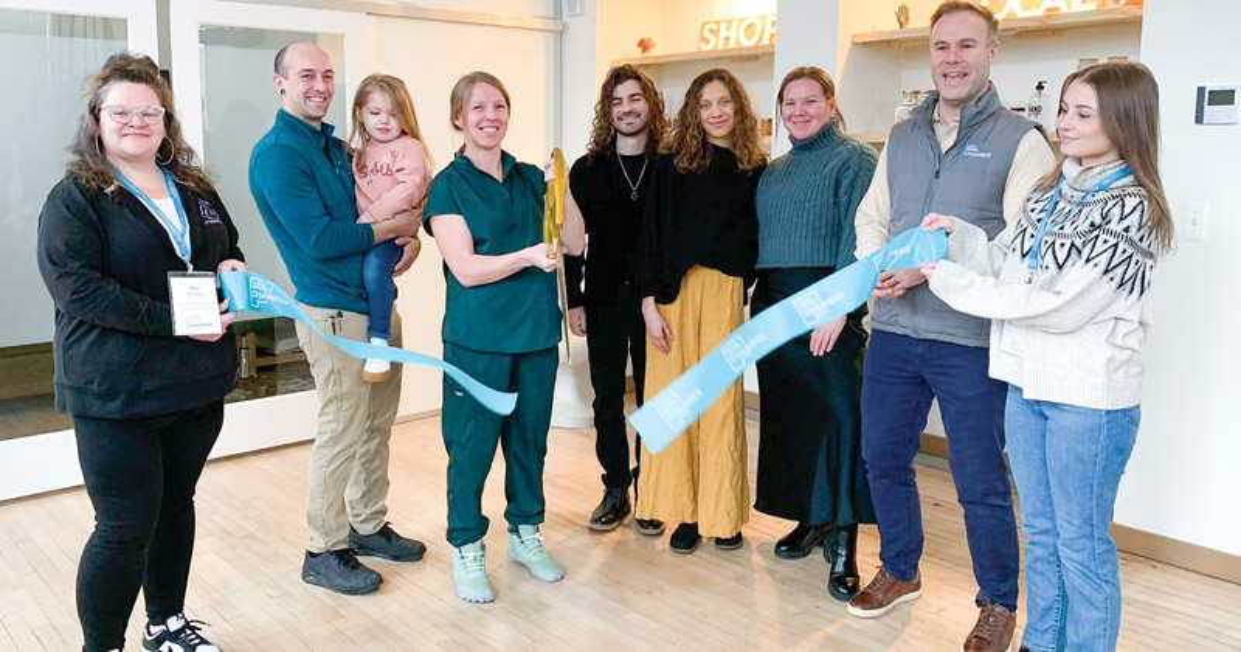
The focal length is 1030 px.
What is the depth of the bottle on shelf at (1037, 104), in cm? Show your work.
Opposite edges: (1039, 80), (1034, 122)
Real size ~ 18.8 cm
Size in the image = sqrt((1039 - 1034)**2 + (122 - 80)**2) = 42 px
Distance = focal length * real size / size in the image = 1030 * 18.8 / 42 = 461.0 cm
